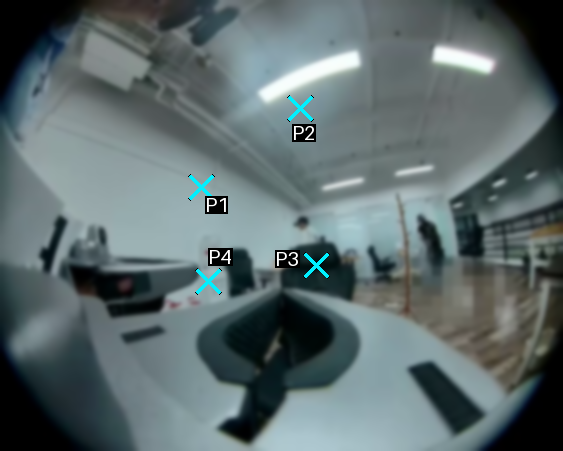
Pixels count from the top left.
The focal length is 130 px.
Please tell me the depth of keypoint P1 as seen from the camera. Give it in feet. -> 5.7 feet.
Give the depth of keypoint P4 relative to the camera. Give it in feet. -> 4.5 feet.
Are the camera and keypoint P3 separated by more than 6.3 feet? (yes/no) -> No.
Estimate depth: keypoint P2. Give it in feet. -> 6.7 feet.
